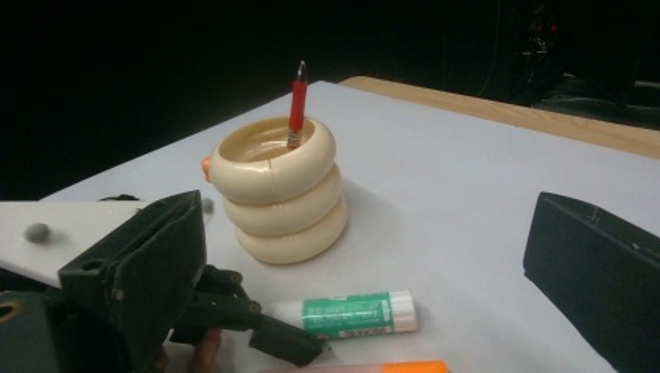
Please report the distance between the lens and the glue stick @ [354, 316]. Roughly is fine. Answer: 21 centimetres
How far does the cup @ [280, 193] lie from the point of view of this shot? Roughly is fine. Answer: 24 centimetres
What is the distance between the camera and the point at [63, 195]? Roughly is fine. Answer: 47 centimetres
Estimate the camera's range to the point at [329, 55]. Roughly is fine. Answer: 130 centimetres
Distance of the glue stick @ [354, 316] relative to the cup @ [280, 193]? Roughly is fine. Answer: 10 centimetres
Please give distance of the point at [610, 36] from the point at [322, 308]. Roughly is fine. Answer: 189 centimetres
